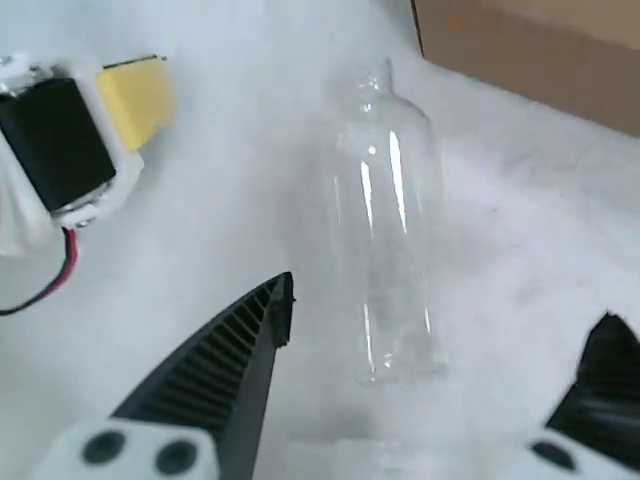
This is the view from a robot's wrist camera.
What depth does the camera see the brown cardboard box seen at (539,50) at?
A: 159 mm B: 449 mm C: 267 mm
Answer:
A
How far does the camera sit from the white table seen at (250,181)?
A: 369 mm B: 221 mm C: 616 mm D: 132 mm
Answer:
B
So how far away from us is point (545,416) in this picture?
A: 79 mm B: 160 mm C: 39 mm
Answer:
B
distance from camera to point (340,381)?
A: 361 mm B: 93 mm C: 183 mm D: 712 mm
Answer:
C
